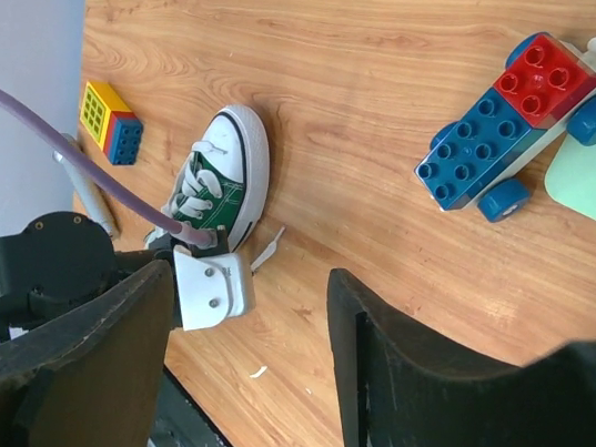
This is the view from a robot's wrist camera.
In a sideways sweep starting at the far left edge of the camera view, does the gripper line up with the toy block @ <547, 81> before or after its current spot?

after

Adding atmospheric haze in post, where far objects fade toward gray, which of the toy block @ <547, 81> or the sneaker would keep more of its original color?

the toy block

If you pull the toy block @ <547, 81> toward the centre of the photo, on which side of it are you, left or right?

left

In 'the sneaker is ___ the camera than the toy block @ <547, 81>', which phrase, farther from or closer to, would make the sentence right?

farther from

